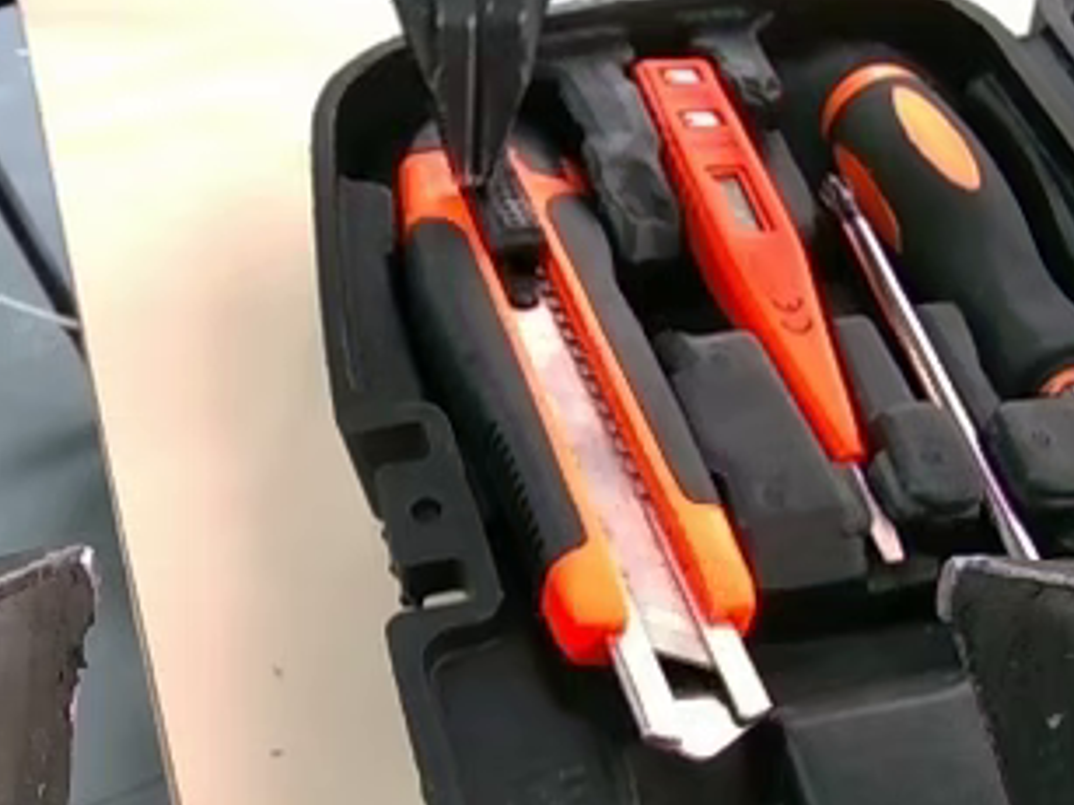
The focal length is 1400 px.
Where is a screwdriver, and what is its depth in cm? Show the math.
Location: (746, 243)
Endpoints: (737, 324), (818, 292)
Size in the image = sqrt((818 - 737)^2 + (324 - 292)^2) = 87 px
True size: about 1.5 cm
Distance from the camera = focal length * true size / size in the image = 1400 * 1.5 / 87 = 24.1 cm
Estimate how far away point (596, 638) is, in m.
0.193
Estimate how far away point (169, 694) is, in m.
0.223
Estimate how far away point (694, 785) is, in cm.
18.9
